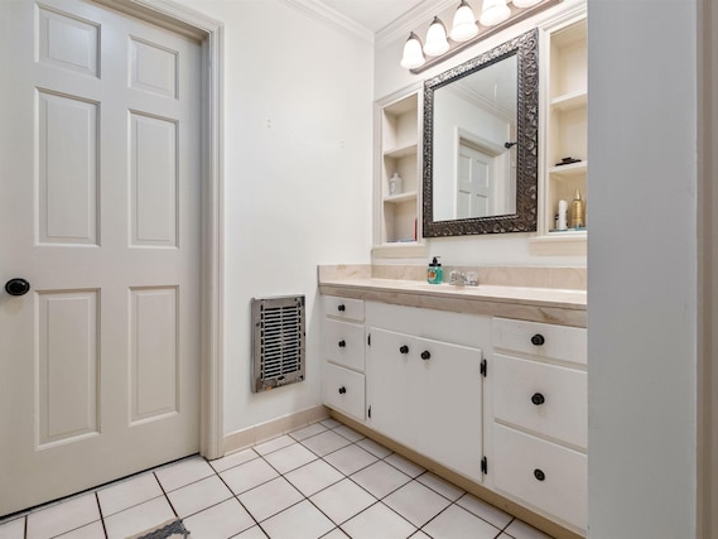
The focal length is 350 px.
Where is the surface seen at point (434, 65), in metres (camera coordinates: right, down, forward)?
(0.47, -1.26, 2.11)

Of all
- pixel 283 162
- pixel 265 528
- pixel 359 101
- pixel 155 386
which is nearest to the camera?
pixel 265 528

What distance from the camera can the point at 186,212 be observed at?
1795 millimetres

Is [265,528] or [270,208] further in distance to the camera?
[270,208]

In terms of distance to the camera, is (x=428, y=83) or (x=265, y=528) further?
(x=428, y=83)

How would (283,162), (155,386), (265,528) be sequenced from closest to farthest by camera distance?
(265,528) → (155,386) → (283,162)

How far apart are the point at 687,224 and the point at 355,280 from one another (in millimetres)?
1785

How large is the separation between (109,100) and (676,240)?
204 centimetres

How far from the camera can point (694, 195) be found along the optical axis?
1.65ft

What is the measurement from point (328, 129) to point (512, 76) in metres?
1.10

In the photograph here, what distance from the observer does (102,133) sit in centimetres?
157

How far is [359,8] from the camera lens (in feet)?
7.16

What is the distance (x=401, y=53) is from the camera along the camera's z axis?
2.31m

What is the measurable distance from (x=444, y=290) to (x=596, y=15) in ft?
3.48

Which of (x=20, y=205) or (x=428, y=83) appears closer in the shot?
(x=20, y=205)

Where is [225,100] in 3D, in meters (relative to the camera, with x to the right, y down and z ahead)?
(-0.68, -0.86, 1.81)

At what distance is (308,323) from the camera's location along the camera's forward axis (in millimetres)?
2151

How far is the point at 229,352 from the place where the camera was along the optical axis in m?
1.86

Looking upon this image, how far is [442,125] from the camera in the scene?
2078mm

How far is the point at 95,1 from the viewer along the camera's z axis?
60.5 inches

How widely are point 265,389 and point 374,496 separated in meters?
0.82

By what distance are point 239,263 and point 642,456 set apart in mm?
1759

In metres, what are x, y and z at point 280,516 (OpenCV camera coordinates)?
(-0.30, 0.97, 1.38)
